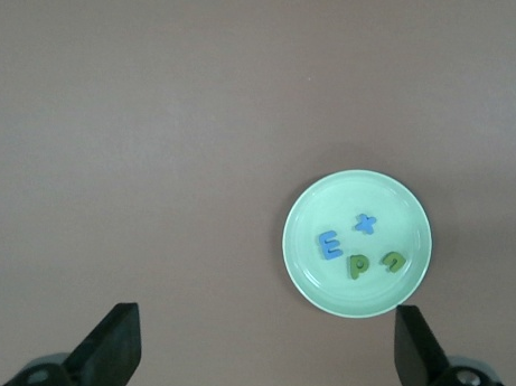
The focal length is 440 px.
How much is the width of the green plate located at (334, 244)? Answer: 20.0cm
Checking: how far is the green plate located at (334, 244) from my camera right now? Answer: 60.3cm
